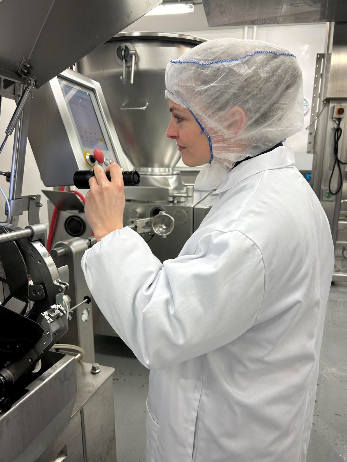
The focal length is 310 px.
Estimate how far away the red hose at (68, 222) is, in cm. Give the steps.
Opposite edges: (50, 190), (50, 252)
Real size ≈ 27.2 cm
Apparent size = 252 − 190 = 62 px
Depth = focal length × real size ÷ apparent size = 310 × 27.2 ÷ 62 = 136.0 cm
